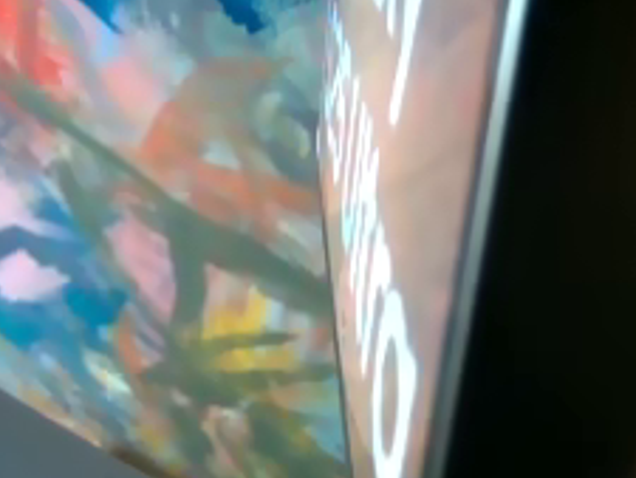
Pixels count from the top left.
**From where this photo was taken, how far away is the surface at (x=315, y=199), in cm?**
Looks like 103.7 cm.

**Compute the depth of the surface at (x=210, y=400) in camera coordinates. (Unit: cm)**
Its depth is about 144.0 cm.

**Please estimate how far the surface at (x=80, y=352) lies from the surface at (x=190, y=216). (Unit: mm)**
Looks like 435 mm.

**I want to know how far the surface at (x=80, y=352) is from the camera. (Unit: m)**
It's about 1.445 m away.

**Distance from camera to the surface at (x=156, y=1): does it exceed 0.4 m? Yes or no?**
Yes

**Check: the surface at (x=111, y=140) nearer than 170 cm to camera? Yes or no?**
Yes

